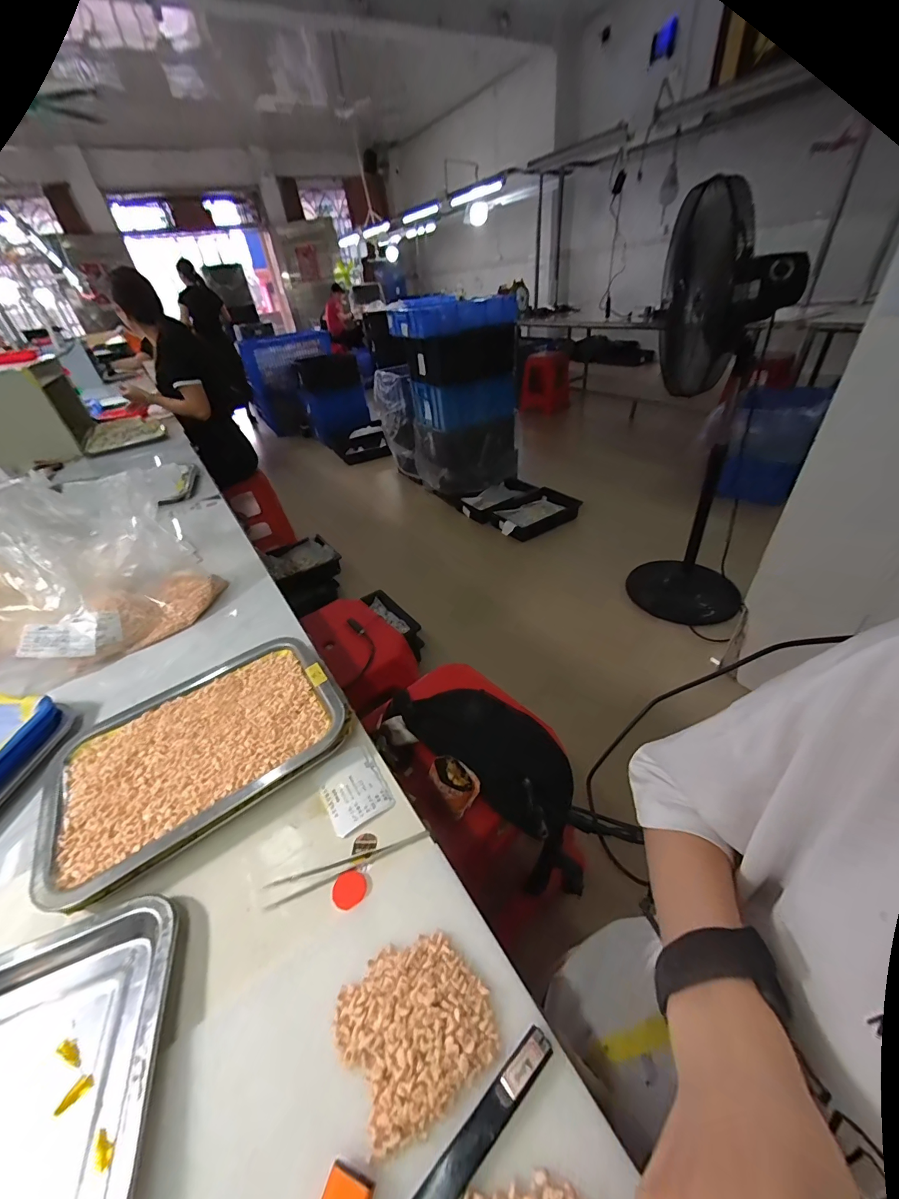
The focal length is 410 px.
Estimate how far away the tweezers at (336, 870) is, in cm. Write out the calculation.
Edges: (262, 906), (427, 830)
True size parallel to the image plane ≈ 14.6 cm
Size in pixels = √((427 − 262)² + (906 − 830)²) = 182 px
Distance = focal length × true size ÷ size in pixels = 410 × 14.6 ÷ 182 = 32.9 cm
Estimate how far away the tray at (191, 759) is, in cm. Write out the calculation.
Edges: (30, 881), (344, 694)
True size parallel to the image plane ≈ 36.8 cm
Size in pixels = √((344 − 30)² + (881 − 694)²) = 365 px
Distance = focal length × true size ÷ size in pixels = 410 × 36.8 ÷ 365 = 41.3 cm
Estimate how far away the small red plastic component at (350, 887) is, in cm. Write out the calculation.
Edges: (349, 870), (349, 911)
True size parallel to the image plane ≈ 3.2 cm
Size in pixels = 911 − 870 = 41 px
Distance = focal length × true size ÷ size in pixels = 410 × 3.2 ÷ 41 = 32.0 cm
